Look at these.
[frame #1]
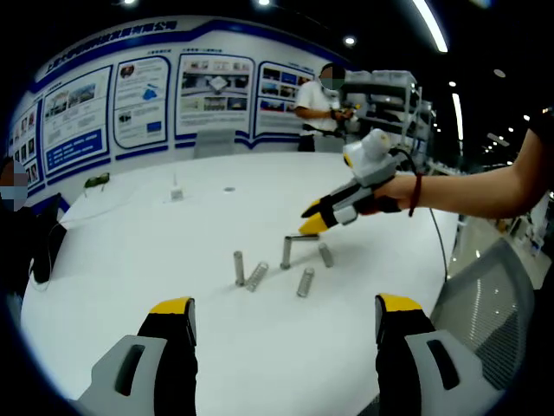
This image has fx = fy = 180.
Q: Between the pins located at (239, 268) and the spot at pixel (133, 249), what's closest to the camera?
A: pins located at (239, 268)
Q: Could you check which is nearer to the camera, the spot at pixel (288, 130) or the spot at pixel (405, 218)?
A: spot at pixel (405, 218)
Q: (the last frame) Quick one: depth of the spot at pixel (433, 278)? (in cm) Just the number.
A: 25.6
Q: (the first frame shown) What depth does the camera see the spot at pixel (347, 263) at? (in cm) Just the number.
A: 30.7
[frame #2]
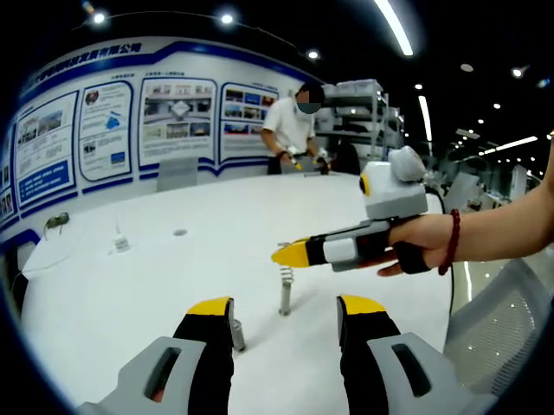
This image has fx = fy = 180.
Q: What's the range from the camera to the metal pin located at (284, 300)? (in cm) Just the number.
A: 22.2
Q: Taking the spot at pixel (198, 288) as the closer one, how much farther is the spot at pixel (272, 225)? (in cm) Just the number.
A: 25.1
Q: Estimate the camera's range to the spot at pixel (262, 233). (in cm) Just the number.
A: 47.0
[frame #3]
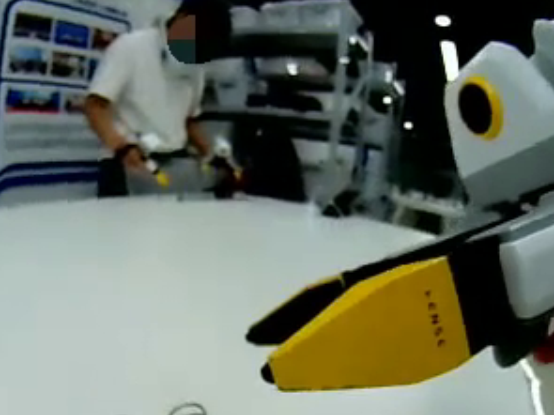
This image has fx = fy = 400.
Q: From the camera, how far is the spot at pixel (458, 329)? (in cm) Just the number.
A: 8.9
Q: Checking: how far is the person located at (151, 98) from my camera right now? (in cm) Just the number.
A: 145.3
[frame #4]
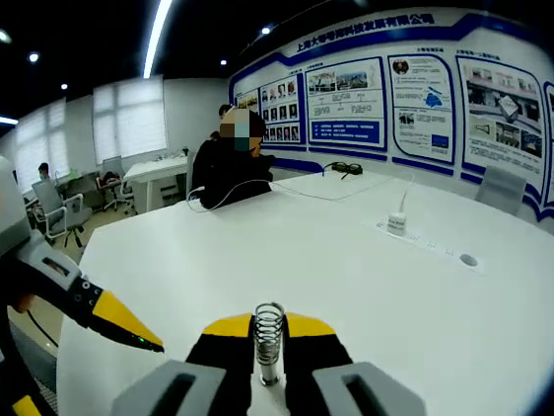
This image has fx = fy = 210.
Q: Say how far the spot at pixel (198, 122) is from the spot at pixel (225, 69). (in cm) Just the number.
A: 153.0
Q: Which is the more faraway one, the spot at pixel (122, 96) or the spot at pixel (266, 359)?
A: spot at pixel (122, 96)
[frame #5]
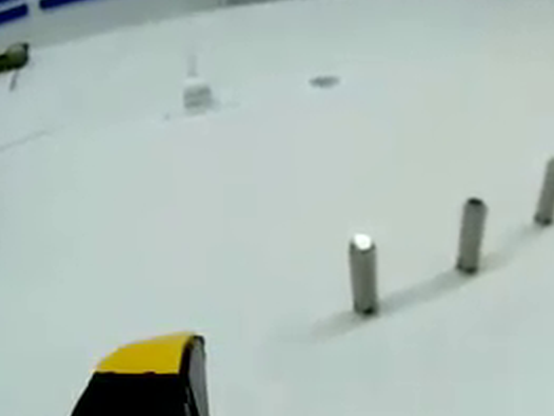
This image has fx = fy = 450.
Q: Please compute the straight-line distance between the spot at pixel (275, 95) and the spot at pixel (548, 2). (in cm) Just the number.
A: 89.0
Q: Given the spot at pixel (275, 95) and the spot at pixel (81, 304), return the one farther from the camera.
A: spot at pixel (275, 95)
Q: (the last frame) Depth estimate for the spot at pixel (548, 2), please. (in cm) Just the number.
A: 92.7
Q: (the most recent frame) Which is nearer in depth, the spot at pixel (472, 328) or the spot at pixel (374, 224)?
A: spot at pixel (472, 328)
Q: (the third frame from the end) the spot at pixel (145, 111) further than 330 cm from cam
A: no
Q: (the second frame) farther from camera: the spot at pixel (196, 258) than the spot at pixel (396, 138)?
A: no
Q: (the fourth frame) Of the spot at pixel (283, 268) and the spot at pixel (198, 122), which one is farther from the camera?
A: spot at pixel (198, 122)
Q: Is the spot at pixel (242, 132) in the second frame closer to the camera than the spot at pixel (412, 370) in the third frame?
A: no
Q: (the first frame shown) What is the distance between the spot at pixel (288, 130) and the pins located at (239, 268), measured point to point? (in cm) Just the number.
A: 266.8
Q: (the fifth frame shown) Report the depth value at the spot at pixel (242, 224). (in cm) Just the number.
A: 36.3
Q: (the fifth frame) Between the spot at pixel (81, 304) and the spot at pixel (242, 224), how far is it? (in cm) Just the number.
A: 14.9
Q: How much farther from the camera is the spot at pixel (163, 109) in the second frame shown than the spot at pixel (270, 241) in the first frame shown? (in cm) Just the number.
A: 113.6
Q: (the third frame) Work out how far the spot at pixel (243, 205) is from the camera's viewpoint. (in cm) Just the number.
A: 145.3
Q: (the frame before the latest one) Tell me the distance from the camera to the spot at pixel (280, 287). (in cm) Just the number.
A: 25.0
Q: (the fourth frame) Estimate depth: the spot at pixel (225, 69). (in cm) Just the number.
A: 406.7
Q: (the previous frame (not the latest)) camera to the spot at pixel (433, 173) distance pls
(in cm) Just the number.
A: 157.3
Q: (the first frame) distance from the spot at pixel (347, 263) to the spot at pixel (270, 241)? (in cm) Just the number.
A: 15.1
